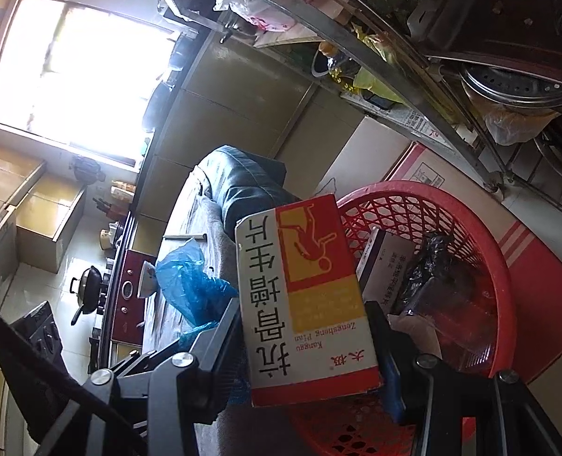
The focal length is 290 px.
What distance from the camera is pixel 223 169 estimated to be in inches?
18.37

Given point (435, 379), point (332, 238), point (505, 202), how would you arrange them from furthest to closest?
point (505, 202) > point (332, 238) > point (435, 379)

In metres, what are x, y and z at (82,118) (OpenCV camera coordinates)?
(-1.607, -0.871, 1.787)

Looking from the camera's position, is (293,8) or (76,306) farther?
(76,306)

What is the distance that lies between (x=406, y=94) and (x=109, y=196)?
2.394 m

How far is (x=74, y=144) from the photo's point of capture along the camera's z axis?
187.2 centimetres

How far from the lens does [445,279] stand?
196 millimetres

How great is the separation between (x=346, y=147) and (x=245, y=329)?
17.31 inches

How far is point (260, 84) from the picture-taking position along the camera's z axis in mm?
1452

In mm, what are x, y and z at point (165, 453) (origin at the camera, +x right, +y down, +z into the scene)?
(-26, 49, 44)

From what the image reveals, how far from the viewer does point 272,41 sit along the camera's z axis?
1.884 ft

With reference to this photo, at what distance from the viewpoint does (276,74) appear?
1436 millimetres

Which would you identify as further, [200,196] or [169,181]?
[169,181]

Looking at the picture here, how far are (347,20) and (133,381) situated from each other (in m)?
0.426

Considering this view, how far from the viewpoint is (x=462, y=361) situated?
188 mm

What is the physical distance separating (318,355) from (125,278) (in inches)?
57.02

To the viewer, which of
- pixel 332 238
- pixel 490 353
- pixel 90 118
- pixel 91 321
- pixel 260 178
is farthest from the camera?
pixel 90 118

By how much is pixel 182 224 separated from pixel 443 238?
0.591m

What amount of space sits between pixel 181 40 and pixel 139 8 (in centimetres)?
52.4

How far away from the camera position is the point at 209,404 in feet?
0.227

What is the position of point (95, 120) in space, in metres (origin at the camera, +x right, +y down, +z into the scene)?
(-1.502, -0.855, 1.842)

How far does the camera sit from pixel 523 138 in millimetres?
306

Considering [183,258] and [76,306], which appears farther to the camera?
[76,306]
